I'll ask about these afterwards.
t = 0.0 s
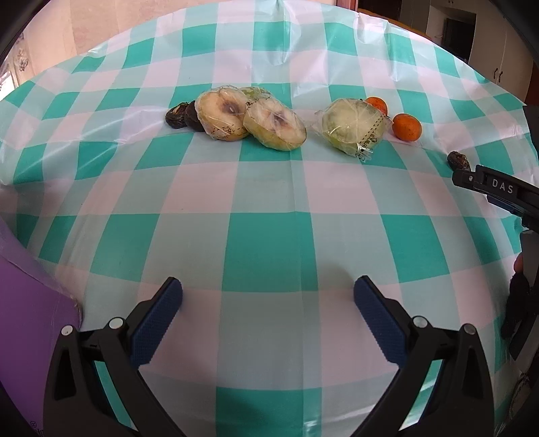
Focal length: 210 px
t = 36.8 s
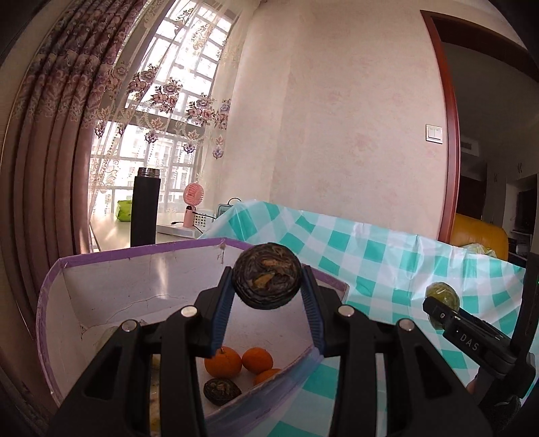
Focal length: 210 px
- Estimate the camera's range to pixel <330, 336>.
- Around 64 mm.
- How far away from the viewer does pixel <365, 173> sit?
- Around 915 mm.
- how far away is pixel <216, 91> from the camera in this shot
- Around 999 mm.
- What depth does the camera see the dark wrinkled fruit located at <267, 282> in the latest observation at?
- Around 108 mm.
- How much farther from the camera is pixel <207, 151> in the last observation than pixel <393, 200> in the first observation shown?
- 967 mm.
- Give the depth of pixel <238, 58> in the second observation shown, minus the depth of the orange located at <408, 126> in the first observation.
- 768 mm.
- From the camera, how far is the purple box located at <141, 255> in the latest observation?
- Around 268 mm.
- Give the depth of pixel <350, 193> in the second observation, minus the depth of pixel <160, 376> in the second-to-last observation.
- 884 mm.
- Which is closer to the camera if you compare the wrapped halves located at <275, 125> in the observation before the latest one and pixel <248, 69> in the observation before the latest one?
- The wrapped halves located at <275, 125> in the observation before the latest one.
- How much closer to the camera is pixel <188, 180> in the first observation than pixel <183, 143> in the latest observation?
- 829 mm.
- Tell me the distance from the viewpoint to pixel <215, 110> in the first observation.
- Around 172 mm.
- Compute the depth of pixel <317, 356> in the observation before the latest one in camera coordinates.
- Around 93 mm.
